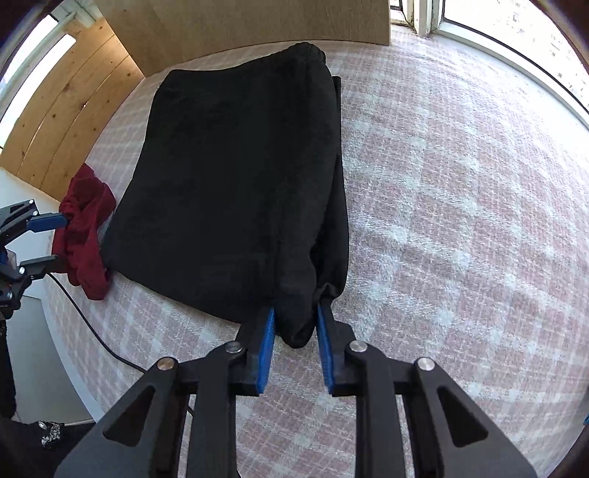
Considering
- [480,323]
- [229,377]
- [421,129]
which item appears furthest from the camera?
[421,129]

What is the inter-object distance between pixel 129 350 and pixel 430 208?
0.971ft

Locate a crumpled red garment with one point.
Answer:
(87,228)

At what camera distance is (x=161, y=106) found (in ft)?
0.681

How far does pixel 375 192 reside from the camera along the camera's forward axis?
13.8 cm

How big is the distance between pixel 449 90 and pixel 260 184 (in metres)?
0.204

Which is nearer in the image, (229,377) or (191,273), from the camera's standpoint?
(229,377)

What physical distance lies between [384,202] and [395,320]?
0.073 meters

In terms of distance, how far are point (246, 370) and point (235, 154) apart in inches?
6.14

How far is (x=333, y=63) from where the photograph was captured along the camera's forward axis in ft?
0.587

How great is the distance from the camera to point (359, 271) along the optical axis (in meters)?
0.131

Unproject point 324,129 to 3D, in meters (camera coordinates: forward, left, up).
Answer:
(0.129, -0.018, 0.073)

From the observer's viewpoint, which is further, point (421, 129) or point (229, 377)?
point (421, 129)

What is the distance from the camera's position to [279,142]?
15.3cm

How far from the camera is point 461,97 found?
137 millimetres

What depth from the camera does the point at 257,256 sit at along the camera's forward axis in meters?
0.141

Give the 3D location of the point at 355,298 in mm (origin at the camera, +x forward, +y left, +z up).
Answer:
(128, -35, -30)

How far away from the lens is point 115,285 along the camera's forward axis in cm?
19.5
